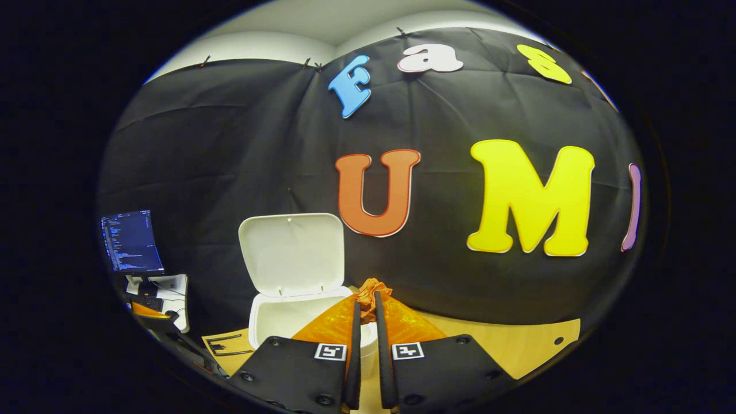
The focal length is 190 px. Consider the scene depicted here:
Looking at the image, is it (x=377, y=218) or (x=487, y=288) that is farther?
(x=377, y=218)

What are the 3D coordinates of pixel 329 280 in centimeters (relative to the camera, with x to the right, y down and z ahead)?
(-8.9, 17.1, 37.4)

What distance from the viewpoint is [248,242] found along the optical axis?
274 mm

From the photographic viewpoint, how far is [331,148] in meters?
0.70

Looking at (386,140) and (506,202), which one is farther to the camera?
(386,140)

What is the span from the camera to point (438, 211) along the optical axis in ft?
1.57

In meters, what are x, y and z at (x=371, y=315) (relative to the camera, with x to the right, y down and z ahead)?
(0.001, 0.077, 0.103)

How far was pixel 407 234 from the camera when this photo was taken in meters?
0.54

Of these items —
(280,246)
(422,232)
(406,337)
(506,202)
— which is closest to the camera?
(406,337)

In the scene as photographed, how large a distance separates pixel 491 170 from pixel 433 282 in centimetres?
39.6

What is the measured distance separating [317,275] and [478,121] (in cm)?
59.3

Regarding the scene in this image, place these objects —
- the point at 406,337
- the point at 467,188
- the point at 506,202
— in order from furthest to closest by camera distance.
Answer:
the point at 467,188 → the point at 506,202 → the point at 406,337

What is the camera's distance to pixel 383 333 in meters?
0.07

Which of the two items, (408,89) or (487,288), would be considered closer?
(487,288)

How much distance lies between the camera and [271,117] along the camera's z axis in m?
0.72

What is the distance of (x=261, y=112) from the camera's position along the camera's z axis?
73.5cm

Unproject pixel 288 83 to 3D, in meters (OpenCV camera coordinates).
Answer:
(-0.463, -0.823, 0.716)

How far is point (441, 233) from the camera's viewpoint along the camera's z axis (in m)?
0.48

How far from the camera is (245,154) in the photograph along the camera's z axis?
798mm

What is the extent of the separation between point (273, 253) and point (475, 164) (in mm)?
519

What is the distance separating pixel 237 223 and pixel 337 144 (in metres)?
0.71

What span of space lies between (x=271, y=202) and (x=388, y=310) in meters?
0.85

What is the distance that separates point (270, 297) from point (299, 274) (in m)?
0.10
